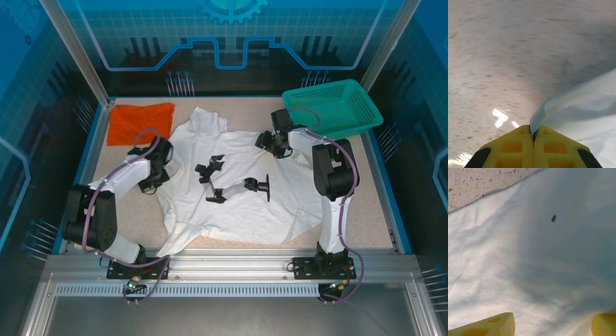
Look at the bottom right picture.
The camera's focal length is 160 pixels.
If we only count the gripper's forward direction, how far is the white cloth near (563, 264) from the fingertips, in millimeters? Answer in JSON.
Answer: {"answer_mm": 17}
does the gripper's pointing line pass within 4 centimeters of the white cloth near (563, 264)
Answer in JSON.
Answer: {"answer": true}
